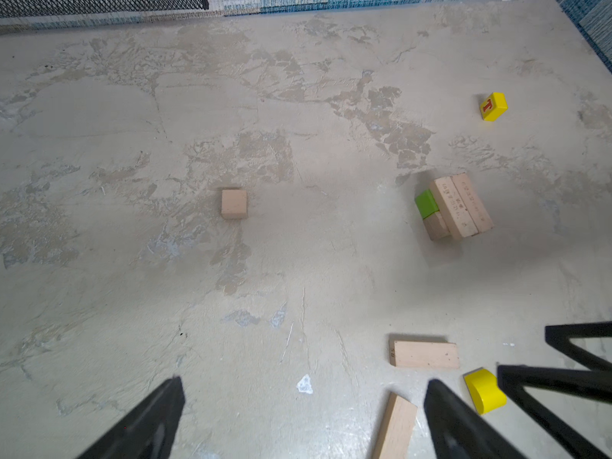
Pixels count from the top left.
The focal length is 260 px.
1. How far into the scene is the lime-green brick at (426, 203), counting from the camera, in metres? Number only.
0.342
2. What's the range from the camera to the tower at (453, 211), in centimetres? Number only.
31.5
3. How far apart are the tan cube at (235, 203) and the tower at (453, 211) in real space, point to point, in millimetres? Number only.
266
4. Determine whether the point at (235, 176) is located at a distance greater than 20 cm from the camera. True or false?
True
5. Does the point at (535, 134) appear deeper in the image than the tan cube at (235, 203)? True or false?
True
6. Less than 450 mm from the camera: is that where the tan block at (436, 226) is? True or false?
True
